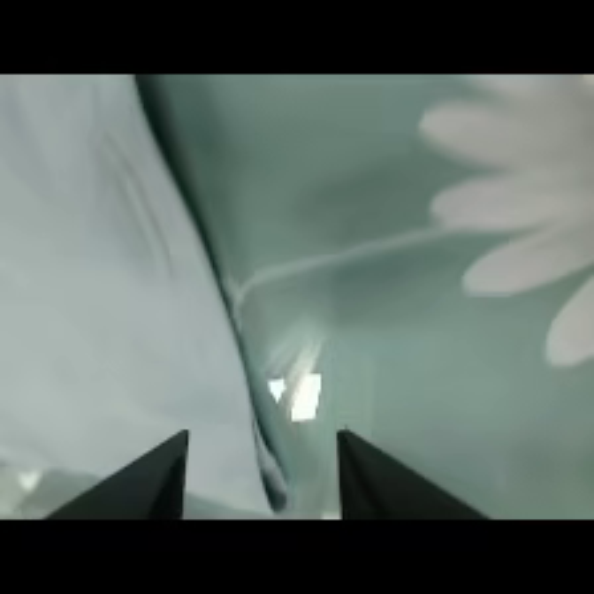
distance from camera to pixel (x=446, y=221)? 16.5 cm.
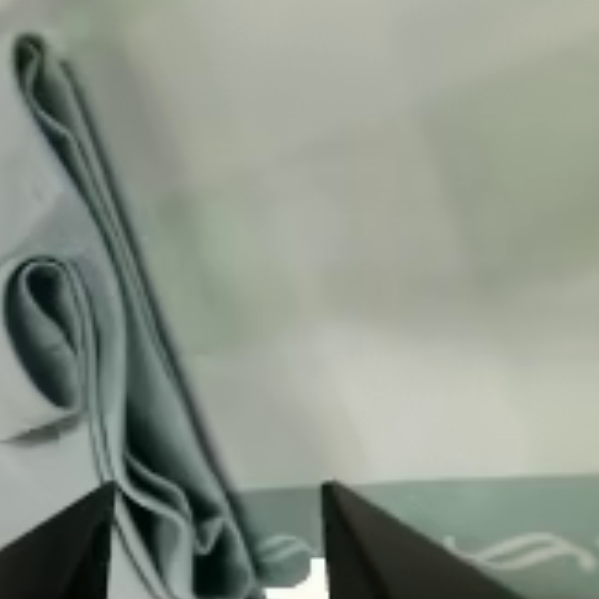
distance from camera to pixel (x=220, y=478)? 25.2 cm.
